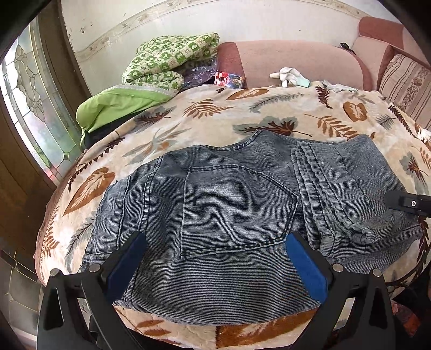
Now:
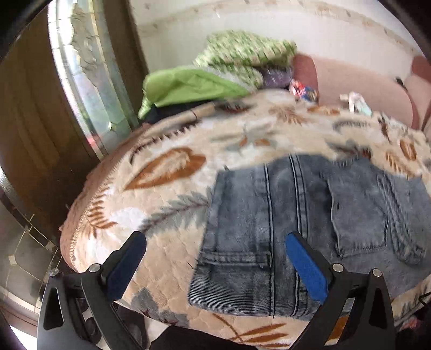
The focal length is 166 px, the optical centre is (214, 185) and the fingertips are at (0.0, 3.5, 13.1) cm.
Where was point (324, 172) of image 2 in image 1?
[194, 165]
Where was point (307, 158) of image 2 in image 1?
[175, 156]
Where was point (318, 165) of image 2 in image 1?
[190, 159]
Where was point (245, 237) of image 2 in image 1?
[103, 240]
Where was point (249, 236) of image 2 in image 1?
[104, 239]
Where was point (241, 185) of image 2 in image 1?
[110, 197]
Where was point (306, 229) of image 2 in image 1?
[146, 230]
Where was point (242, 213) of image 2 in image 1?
[104, 221]
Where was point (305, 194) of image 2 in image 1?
[150, 195]
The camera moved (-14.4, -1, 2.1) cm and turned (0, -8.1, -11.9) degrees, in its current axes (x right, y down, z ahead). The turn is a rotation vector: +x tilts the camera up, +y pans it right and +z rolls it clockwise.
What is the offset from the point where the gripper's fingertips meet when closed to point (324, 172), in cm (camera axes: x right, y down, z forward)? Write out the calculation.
In image 1: (194, 165)
Lens distortion: too large to triangulate
Depth: about 19.5 cm
Right of the camera: about 15.4 cm
Down from the camera: about -1.8 cm
From the fingertips = (right, down, depth) - fingertips = (15.4, -1.8, 19.5) - (0.0, 3.5, 13.1) = (15.4, -5.3, 6.4) cm
Is that point where the fingertips would close? no
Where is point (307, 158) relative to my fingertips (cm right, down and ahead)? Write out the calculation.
In image 1: (175, 156)
Lens distortion: too large to triangulate
Depth: about 20.5 cm
Right of the camera: about 13.0 cm
Down from the camera: about -3.7 cm
From the fingertips = (right, down, depth) - fingertips = (13.0, -3.7, 20.5) - (0.0, 3.5, 13.1) = (13.0, -7.2, 7.4) cm
Is that point where the fingertips would close? no
